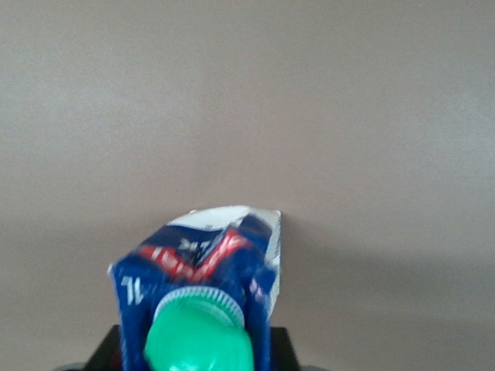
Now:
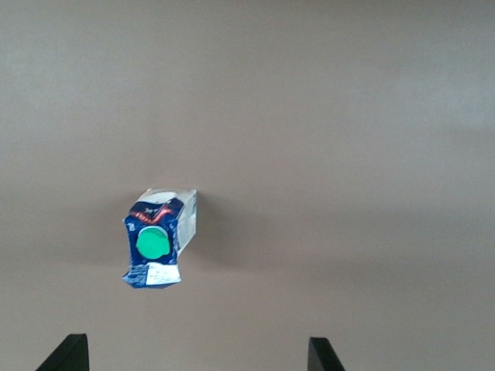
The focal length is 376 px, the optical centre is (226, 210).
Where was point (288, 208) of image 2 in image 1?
[454, 252]
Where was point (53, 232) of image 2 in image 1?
[9, 282]
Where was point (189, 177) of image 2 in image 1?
[262, 187]
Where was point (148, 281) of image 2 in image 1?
out of view
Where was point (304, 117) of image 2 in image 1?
[493, 73]
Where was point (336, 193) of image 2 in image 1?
out of view
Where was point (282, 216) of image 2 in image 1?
[442, 269]
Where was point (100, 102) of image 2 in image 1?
[104, 48]
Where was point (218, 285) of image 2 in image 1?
out of view
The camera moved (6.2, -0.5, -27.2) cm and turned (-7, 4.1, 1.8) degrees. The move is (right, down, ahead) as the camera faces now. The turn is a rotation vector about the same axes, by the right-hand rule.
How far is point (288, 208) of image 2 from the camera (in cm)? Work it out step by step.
Same point in image 1: (454, 252)
Lens distortion: small
Without the rotation = (454, 252) rotated by (7, -4.1, -1.8) degrees = (418, 199)
Parallax in x = 418 - 288 = 130 px
Pixels from centre = 418 - 226 = 192 px
Depth = (focal length * move right - pixels from centre * move ahead) / parallax = (376 * 6.2 - 192 * (-27.2)) / 130 = (2331.2 - (-5222.4)) / 130 = 7553.6 / 130 = 58.1 cm
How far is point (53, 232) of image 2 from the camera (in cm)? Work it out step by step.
Same point in image 1: (9, 282)
Lens distortion: small
Without the rotation = (9, 282) rotated by (7, -4.1, -1.8) degrees = (-23, 245)
Parallax in x = -23 - 53 = -76 px
Pixels from centre = -23 - 226 = -249 px
Depth = (focal length * move right - pixels from centre * move ahead) / parallax = (376 * 6.2 - (-249) * (-27.2)) / (-76) = (2331.2 - 6772.8) / (-76) = -4441.6 / (-76) = 58.4 cm
